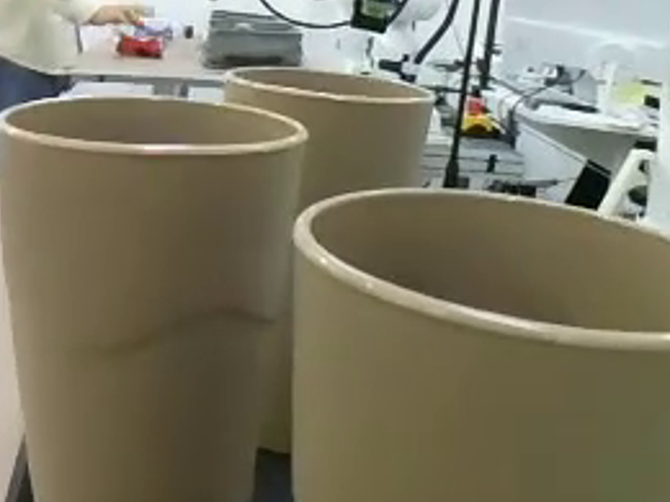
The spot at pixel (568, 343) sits 12.5 cm from the camera.
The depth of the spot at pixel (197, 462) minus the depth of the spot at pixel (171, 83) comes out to -178.2 cm.
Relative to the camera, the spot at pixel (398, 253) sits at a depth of 19.7 cm.
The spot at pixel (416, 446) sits 13.8 cm from the camera.
